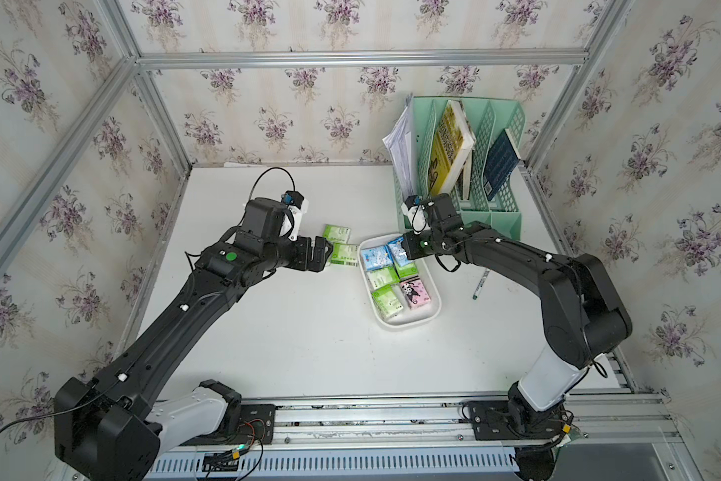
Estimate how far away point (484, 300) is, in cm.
93.0
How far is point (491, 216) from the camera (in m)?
0.993
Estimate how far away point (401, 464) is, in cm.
71.1
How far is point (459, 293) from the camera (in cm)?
93.8
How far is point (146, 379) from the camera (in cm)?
41.4
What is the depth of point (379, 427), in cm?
75.5
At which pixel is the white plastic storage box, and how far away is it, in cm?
(402, 289), 92.0 cm
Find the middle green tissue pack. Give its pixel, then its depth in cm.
(383, 277), 93.2 cm
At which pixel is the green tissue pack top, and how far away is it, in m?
(333, 234), 1.025 m
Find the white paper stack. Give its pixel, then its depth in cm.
(400, 141), 88.1 cm
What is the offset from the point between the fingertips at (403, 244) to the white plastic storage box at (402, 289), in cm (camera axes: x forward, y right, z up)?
-2.8, -0.6, -11.1
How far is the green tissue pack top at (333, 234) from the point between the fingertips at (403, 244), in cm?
20.1
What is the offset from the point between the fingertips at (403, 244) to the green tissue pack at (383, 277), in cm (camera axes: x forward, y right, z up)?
-1.6, -5.3, -8.2
